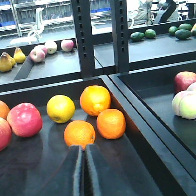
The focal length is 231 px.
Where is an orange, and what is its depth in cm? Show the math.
Pixel: (79, 134)
Edges: (64, 130), (95, 138)
Size in the image = sqrt((95 - 64)^2 + (138 - 130)^2) = 32 px
Actual size ≈ 7.4 cm
Depth = focal length * actual size / size in the image = 231 * 7.4 / 32 = 53.4 cm
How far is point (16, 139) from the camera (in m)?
0.645
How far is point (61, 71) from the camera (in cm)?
114.3
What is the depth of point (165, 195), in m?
0.408
